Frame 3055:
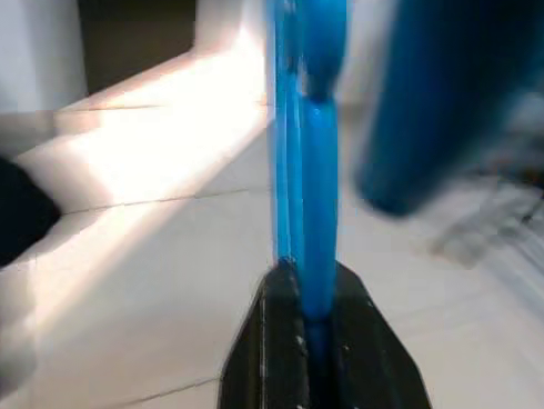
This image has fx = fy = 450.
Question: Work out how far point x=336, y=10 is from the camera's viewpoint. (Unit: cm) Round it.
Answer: 6 centimeters.

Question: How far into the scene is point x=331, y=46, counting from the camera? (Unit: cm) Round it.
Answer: 6 centimeters.

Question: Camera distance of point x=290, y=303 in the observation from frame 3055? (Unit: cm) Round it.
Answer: 8 centimeters.

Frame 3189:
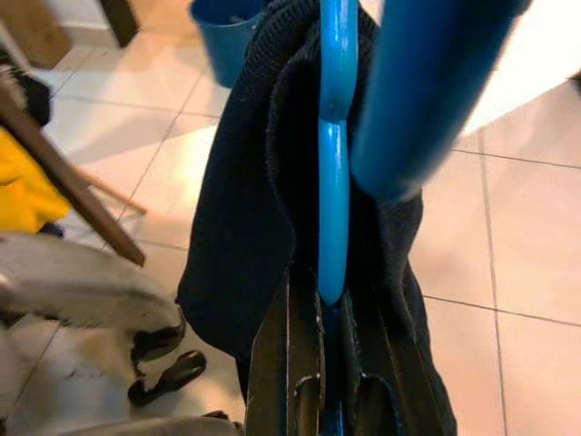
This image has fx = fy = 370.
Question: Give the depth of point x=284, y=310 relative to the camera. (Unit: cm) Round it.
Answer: 8 centimeters.

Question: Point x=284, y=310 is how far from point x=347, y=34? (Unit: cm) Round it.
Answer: 6 centimeters.

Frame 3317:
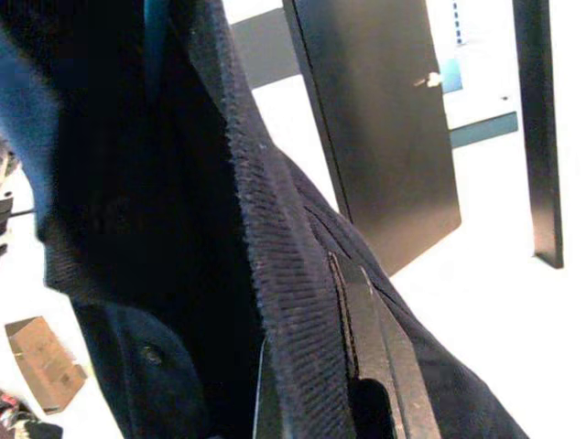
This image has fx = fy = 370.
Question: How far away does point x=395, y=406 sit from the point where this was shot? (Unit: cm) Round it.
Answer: 6 centimeters.

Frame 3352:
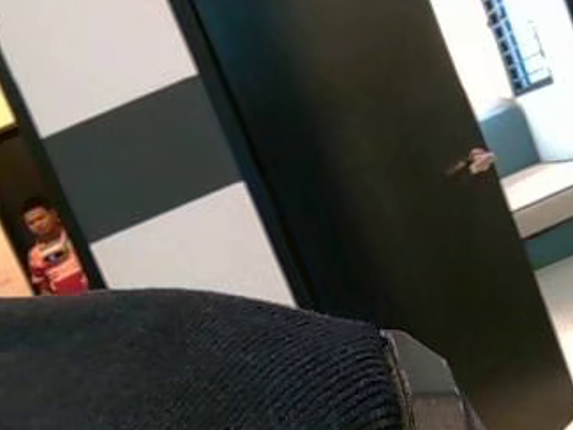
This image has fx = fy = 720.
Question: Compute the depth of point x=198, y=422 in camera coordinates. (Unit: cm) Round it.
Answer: 8 centimeters.

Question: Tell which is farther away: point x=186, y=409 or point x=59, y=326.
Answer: Point x=59, y=326.

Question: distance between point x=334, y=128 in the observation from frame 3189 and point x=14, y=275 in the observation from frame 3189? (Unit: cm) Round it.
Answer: 40 centimeters.

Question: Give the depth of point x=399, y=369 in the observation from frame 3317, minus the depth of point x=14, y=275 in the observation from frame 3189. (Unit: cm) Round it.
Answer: -28 centimeters.

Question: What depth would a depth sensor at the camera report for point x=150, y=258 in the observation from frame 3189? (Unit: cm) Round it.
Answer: 95 centimeters.

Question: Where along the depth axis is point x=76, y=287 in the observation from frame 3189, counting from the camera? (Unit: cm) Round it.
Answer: 42 centimeters.

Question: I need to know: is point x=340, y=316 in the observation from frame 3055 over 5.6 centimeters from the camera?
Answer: Yes.

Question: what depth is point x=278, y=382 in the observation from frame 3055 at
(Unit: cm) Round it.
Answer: 6 centimeters.

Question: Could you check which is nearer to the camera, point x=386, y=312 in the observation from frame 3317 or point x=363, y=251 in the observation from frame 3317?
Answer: Point x=386, y=312 in the observation from frame 3317.

